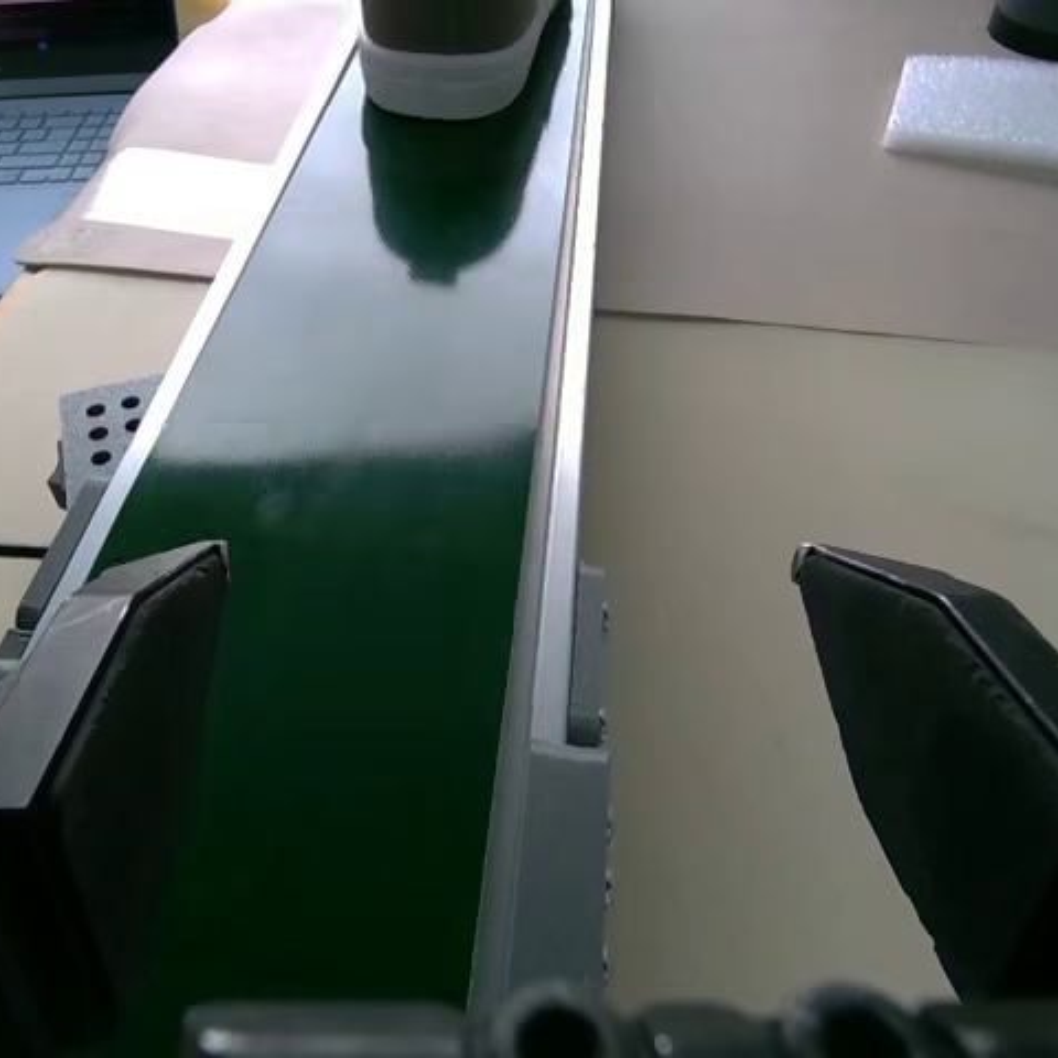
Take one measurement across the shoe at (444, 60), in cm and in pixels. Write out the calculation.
Physical size ≈ 5.2 cm
Edges: (362, 60), (532, 60)
Apparent size = 532 − 362 = 170 px
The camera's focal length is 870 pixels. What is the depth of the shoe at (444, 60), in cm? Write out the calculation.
Distance from the camera = focal length × physical size ÷ apparent size = 870 × 5.2 ÷ 170 = 26.6 cm
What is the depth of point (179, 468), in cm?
17.6
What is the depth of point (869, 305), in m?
0.304
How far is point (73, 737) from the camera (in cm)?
6.4
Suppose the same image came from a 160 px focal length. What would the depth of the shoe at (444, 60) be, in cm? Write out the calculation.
Distance from the camera = focal length × physical size ÷ apparent size = 160 × 5.2 ÷ 170 = 4.9 cm
